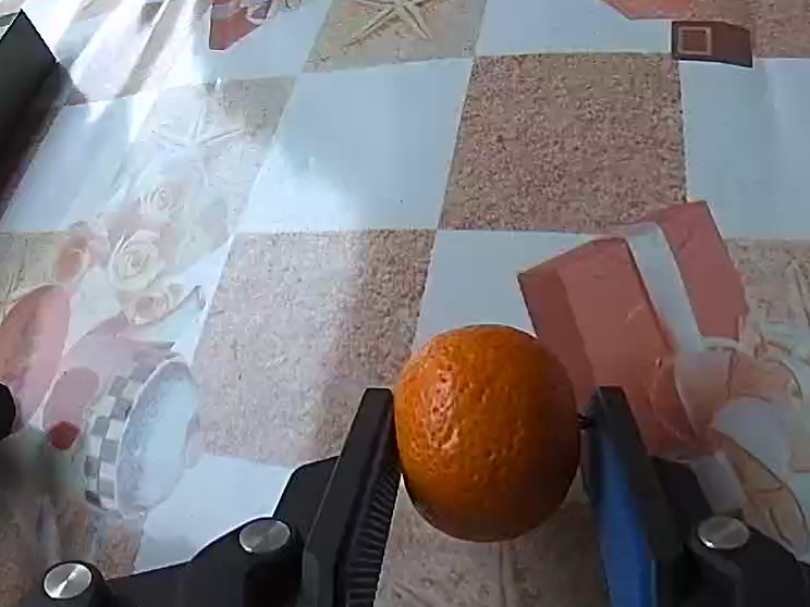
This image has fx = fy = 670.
Can I get the width of the orange at (485, 409)? Reply in plain English.
The orange at (485, 409): about 28 mm.
What is the distance between the camera and the orange at (485, 409)? Reply in plain English.
I'd estimate 96 mm.
